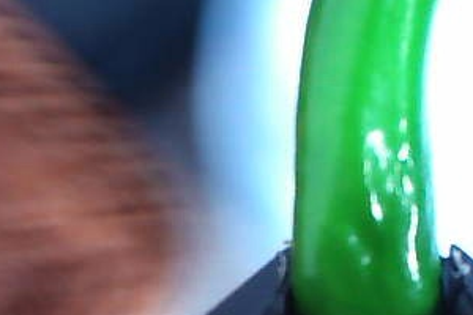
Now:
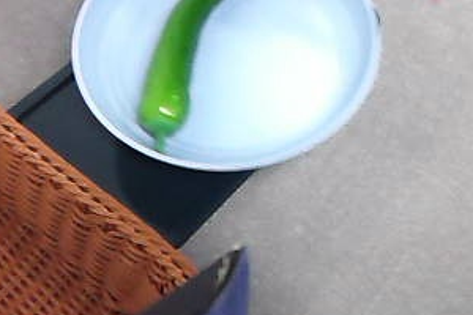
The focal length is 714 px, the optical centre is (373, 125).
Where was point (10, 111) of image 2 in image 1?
out of view
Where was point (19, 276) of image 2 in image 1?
out of view
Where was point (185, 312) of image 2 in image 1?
on the gripper
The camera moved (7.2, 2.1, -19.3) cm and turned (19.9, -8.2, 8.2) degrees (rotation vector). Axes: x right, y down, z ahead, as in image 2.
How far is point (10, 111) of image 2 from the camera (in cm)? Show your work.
Same point in image 1: out of view, so can't triangulate
Depth by eye ~ 50.9 cm
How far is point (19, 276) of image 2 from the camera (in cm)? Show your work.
Same point in image 1: out of view, so can't triangulate
Depth by eye ~ 43.7 cm
